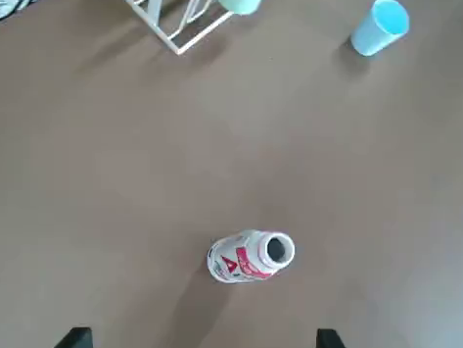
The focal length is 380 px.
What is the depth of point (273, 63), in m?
0.691
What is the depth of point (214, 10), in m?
0.675
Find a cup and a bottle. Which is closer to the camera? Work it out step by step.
Cup: pixel (379, 26), depth ≈ 66.8 cm
Bottle: pixel (251, 257), depth ≈ 42.6 cm
Compare the depths: 42.6 < 66.8
Answer: bottle
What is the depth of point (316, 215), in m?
0.655
